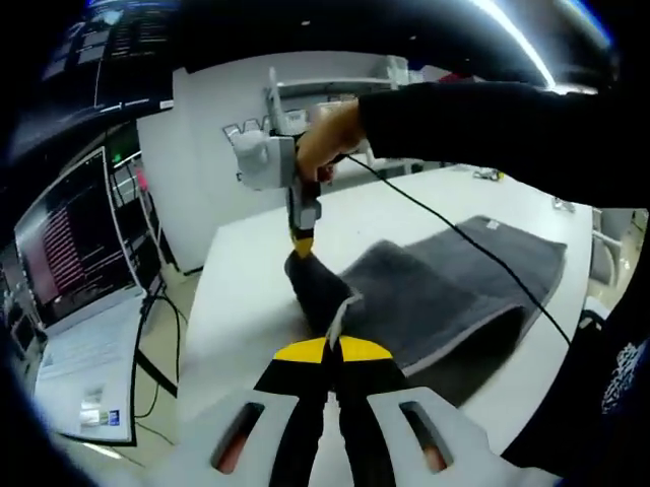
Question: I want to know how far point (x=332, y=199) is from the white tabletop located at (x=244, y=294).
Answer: About 0.714 m

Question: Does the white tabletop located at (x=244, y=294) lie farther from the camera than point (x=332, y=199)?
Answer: Nope

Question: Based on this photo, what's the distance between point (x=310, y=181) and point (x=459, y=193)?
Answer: About 0.823 m

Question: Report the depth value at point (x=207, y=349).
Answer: About 0.290 m

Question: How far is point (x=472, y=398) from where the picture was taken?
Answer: About 0.148 m

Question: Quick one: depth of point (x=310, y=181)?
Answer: About 0.248 m

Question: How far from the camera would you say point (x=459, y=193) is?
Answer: About 0.799 m

